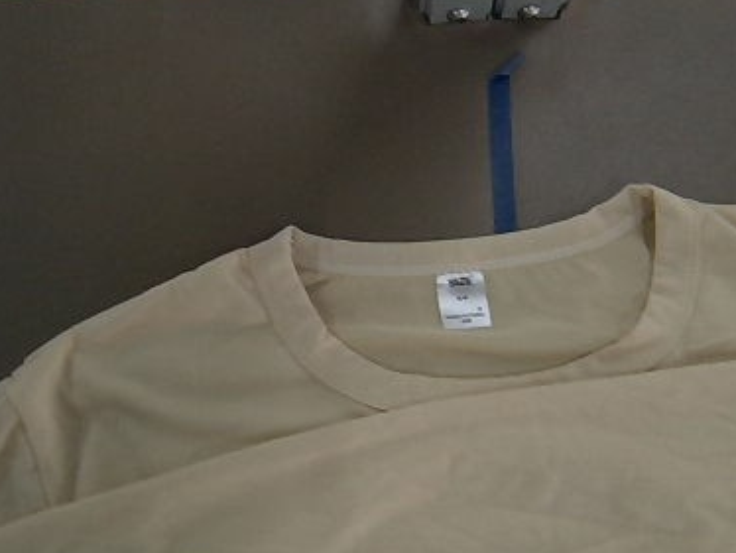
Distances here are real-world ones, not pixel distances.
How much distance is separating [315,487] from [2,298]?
16.2cm

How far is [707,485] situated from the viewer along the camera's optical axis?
36.8 centimetres

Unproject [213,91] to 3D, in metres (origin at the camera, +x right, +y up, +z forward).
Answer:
(-0.073, 0.088, 0.430)

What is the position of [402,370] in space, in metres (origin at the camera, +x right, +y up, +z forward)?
(0.014, -0.040, 0.384)

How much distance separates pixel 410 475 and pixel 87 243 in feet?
0.577

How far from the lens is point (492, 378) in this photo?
1.256 ft

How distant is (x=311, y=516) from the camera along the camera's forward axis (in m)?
0.363

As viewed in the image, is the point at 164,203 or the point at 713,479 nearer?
the point at 713,479

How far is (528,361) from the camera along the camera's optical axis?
0.385 metres

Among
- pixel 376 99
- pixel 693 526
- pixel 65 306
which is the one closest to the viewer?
pixel 693 526

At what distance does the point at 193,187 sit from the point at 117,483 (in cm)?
13.6

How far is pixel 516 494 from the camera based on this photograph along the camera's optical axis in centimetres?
36.6

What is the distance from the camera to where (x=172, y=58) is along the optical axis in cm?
43.5

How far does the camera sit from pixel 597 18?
44.2 centimetres

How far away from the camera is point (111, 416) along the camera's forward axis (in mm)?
376

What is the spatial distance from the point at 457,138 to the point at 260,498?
0.601ft

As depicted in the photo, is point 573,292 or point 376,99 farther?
point 376,99

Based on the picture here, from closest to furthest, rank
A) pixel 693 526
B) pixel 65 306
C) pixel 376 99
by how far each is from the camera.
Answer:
pixel 693 526 → pixel 65 306 → pixel 376 99

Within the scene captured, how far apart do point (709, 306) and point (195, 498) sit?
229mm

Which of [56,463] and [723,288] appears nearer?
[56,463]

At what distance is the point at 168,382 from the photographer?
0.381 m

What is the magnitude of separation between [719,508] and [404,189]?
7.23 inches

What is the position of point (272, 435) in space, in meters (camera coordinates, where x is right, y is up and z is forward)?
(-0.040, -0.066, 0.374)
